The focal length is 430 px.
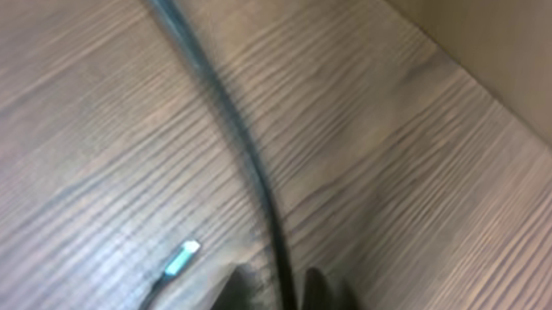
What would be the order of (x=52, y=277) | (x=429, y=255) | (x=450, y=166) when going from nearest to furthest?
(x=52, y=277)
(x=429, y=255)
(x=450, y=166)

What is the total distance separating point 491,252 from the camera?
36.2cm

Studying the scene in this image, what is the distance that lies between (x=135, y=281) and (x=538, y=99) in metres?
0.37

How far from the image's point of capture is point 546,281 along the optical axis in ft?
1.18

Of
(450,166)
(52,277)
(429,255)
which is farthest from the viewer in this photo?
(450,166)

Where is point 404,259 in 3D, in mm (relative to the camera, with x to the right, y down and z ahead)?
(105, 85, 350)

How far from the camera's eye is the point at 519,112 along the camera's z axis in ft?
1.31

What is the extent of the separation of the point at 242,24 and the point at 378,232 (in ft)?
0.73

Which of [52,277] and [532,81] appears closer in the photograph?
[52,277]

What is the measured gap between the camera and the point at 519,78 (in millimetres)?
375

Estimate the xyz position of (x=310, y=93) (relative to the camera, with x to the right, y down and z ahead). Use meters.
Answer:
(0.032, -0.056, 0.383)

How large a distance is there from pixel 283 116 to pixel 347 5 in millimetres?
139

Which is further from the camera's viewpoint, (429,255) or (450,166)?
(450,166)

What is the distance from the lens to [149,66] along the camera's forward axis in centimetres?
37.0

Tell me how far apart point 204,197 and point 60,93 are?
0.15m

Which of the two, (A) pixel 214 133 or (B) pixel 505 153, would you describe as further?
(B) pixel 505 153

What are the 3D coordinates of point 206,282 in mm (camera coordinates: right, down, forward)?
(-51, 95, 326)

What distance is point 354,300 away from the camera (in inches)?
13.25

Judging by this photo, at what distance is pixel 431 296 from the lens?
0.34 meters

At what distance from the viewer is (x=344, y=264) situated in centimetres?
34.3

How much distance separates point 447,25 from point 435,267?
22.1 cm

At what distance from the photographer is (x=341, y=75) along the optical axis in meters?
0.39

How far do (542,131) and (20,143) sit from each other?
453 millimetres
